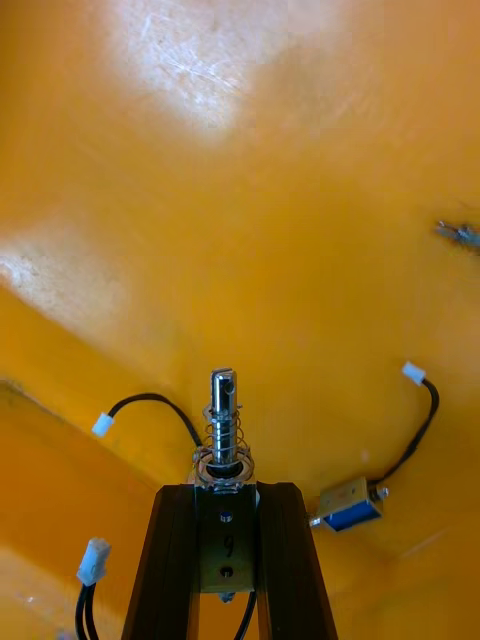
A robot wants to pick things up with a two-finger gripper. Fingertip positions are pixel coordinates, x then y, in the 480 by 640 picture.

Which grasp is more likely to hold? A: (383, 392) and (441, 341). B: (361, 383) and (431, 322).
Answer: A

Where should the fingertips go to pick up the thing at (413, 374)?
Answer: [[378, 402], [457, 338]]

